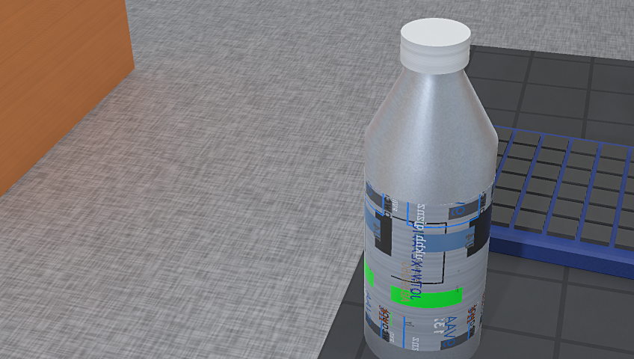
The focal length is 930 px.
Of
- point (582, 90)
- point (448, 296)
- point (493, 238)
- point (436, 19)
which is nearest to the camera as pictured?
point (436, 19)

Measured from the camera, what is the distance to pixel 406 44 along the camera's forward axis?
39.6cm

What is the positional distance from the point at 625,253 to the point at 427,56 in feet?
0.675

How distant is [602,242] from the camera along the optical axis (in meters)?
0.529

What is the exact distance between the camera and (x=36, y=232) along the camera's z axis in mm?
1957

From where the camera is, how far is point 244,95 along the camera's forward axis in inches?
96.68

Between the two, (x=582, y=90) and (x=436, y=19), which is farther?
(x=582, y=90)

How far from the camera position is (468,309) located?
1.489 feet

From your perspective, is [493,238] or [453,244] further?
[493,238]

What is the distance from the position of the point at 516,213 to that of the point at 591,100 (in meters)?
0.189

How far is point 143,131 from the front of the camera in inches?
90.87

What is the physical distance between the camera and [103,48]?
242.0 cm

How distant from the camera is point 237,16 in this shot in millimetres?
2903

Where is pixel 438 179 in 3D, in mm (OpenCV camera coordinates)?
(53, 0, 405)

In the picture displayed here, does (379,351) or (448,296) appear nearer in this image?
(448,296)

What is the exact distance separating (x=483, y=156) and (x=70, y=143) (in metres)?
1.979

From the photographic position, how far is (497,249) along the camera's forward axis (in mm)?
546

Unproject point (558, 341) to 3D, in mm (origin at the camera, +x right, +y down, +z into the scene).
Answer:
(126, 85, 485)

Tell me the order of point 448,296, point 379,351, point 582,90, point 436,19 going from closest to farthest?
point 436,19, point 448,296, point 379,351, point 582,90

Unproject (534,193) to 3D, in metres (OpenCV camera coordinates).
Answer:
(0.134, 0.009, 0.572)

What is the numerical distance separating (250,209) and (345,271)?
296mm

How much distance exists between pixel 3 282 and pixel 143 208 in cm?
34.2

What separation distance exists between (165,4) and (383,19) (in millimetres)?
716
